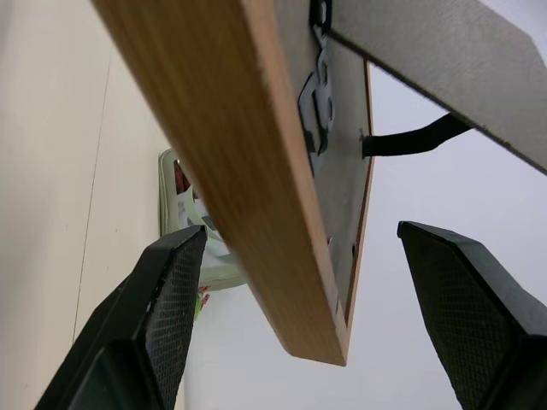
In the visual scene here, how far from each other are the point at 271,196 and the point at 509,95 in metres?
0.088

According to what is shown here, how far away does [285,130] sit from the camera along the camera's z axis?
0.212 feet

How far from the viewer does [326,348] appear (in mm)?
115

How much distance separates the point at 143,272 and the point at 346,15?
0.077 meters

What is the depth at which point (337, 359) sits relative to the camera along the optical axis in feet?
0.392

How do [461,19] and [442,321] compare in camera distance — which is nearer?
[442,321]

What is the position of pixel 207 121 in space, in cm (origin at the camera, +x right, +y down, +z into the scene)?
(-1.2, -1.6, 6.5)

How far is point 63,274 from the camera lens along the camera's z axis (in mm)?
253

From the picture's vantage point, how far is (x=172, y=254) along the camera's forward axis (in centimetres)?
7.8

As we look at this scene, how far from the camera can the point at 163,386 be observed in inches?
2.58

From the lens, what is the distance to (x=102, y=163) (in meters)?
0.336

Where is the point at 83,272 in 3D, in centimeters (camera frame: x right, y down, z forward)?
(-15.6, 5.7, 28.0)

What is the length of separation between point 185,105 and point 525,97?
0.112 metres

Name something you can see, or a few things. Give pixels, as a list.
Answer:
- black strap (410, 141)

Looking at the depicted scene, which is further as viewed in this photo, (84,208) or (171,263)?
(84,208)

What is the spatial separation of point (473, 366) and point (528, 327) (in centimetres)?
1.7

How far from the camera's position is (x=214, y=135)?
0.217ft

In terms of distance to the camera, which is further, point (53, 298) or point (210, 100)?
point (53, 298)
